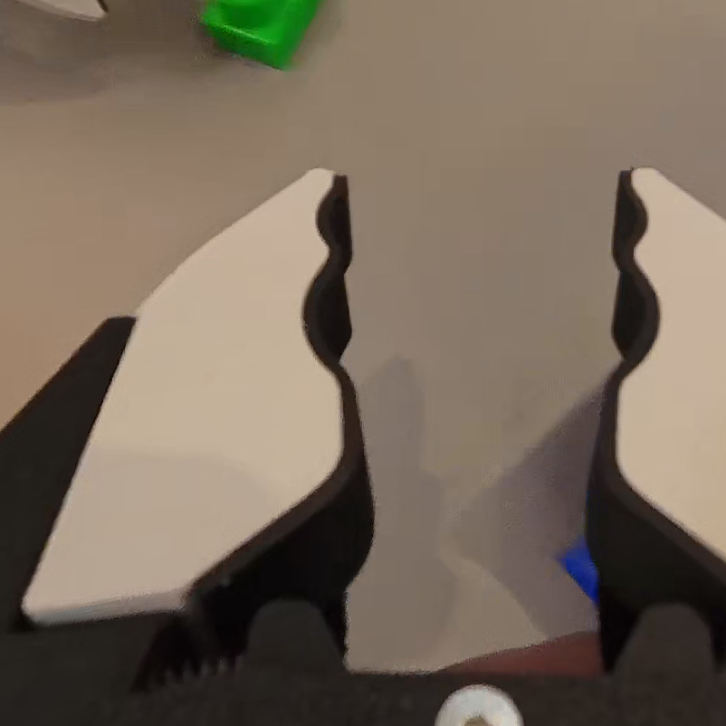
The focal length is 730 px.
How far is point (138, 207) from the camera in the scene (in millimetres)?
295

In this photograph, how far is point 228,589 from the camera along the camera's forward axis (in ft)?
0.232

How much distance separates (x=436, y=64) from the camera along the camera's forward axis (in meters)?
0.286

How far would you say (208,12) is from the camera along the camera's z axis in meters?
0.282

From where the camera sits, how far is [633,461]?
2.85 inches

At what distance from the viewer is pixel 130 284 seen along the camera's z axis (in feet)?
0.952
